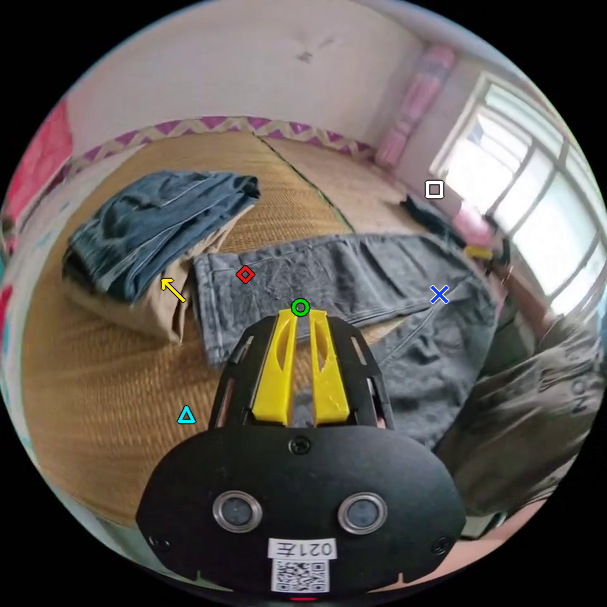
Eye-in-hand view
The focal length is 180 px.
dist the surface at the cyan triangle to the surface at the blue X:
792 millimetres
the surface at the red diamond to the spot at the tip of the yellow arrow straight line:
162 millimetres
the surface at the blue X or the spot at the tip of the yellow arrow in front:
The spot at the tip of the yellow arrow
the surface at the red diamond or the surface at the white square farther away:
The surface at the white square
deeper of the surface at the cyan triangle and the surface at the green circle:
The surface at the green circle
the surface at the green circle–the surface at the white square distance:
2696 millimetres
